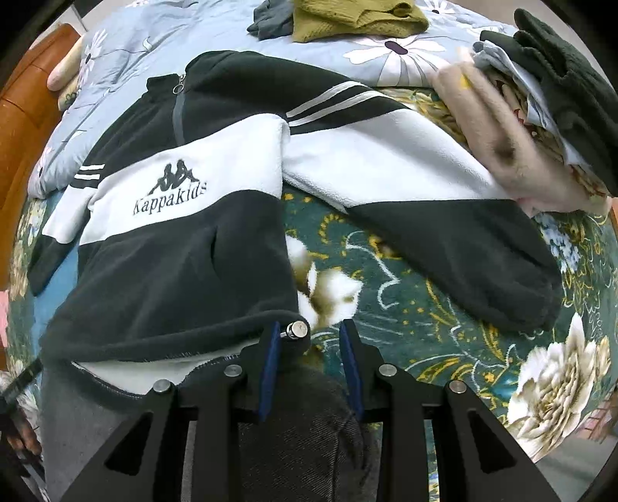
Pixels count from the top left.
Need depth of point (417, 159) from the camera. Answer in a sentence. -> The depth is 0.201 meters.
Of point (432, 394) and point (472, 307), which sits deeper in the scene? Tell me briefly. -> Probably point (472, 307).
distance camera point (226, 133)
Answer in a sentence. -> It's about 0.245 meters away.
